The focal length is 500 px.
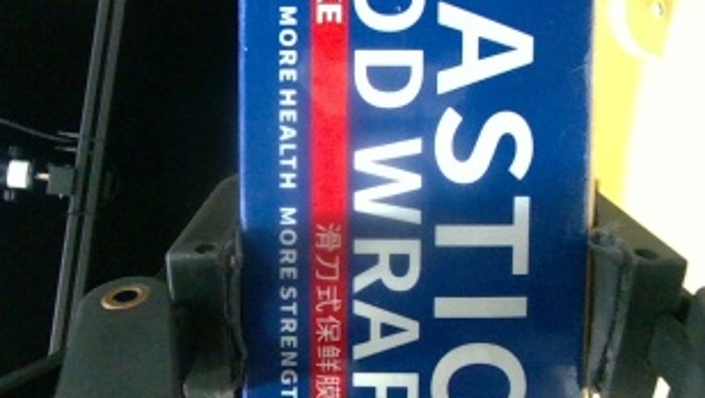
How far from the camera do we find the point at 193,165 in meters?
0.887

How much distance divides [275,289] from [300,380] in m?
0.015

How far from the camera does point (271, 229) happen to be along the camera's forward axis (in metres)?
0.078

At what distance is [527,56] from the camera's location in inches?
2.92

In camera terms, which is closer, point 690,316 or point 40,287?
point 690,316

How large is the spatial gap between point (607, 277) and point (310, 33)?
0.058m

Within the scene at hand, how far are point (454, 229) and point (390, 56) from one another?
0.028 meters

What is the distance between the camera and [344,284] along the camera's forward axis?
0.078m

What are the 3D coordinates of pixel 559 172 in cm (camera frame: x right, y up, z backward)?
(3.2, 0.4, -7.6)

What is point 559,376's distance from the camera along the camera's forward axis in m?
0.080

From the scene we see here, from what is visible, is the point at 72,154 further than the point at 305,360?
Yes

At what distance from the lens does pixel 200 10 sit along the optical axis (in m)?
0.874

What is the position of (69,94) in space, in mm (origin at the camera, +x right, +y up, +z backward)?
(-471, 174, -818)

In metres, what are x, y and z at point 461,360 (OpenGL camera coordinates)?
(0.017, -0.025, -0.079)

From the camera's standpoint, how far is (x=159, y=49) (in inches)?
33.38

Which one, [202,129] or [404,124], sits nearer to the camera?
[404,124]

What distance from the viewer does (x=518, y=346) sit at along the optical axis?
0.079m

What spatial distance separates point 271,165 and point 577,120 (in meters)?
0.047

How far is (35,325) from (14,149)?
292 mm

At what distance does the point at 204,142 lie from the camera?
35.18 inches

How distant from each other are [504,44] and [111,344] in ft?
0.223
